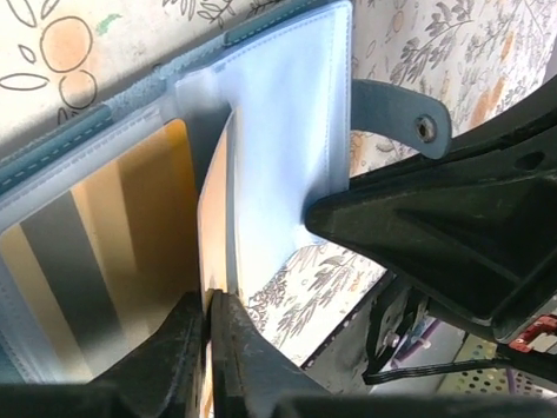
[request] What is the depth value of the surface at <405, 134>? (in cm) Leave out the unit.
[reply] 19.6
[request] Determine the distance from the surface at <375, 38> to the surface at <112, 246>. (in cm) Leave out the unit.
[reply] 15.6
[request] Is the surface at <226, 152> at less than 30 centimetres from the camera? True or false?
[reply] True
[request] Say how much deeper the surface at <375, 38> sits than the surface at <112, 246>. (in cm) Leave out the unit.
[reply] 10.8
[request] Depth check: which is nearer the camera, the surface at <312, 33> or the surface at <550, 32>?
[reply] surface at <312, 33>
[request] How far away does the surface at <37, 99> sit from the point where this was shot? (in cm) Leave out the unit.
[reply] 10.2
